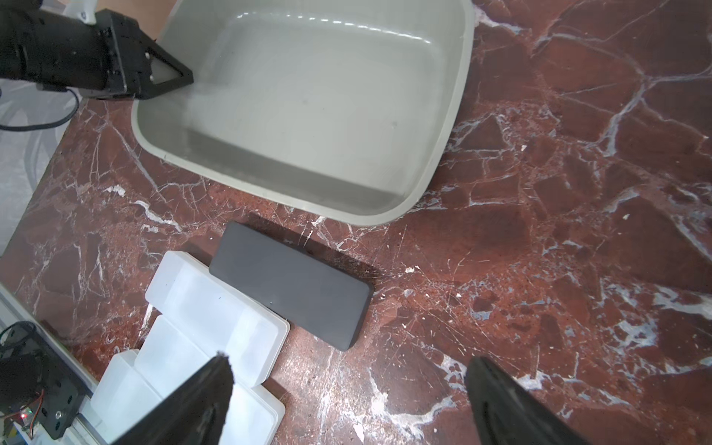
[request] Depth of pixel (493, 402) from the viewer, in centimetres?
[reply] ~7.8 cm
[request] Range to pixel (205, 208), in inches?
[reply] ~14.2 in
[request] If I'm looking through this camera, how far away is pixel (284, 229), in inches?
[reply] ~12.6 in
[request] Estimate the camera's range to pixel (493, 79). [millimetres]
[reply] ~279 mm
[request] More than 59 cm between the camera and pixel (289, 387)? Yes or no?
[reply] No
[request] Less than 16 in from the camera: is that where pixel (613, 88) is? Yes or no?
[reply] Yes
